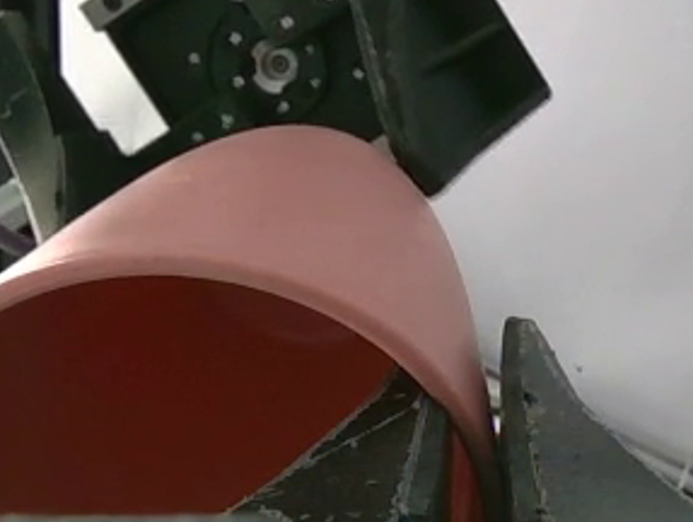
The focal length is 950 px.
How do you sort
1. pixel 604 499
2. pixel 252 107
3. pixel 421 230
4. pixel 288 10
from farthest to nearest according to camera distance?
1. pixel 252 107
2. pixel 288 10
3. pixel 421 230
4. pixel 604 499

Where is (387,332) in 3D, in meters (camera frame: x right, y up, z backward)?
(0.005, -0.008, -0.111)

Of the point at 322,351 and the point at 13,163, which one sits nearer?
the point at 322,351

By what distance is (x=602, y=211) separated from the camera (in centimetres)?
74.7

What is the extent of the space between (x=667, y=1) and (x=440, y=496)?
0.62 m

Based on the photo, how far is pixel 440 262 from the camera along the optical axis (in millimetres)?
149

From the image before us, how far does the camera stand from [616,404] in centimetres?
85.1

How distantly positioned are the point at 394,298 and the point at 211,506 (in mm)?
75

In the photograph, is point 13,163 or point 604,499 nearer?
point 604,499

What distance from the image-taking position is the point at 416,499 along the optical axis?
8.1 cm

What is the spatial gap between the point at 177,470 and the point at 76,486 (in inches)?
0.81

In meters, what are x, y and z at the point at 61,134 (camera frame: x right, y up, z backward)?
(-0.076, 0.035, -0.270)

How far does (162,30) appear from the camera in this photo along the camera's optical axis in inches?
11.59

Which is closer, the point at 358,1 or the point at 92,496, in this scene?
the point at 92,496

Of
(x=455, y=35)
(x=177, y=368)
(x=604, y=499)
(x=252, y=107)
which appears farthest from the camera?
(x=252, y=107)

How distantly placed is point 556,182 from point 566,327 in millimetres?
148

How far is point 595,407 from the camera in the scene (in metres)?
0.87

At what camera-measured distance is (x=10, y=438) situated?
0.497 ft

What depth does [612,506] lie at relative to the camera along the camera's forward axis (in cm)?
7.6

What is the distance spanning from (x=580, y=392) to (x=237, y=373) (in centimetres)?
72.3

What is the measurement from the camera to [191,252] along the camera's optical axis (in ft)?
0.36

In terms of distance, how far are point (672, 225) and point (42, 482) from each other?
2.111ft

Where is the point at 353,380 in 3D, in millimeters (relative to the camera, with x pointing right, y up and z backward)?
(2, -24, -193)
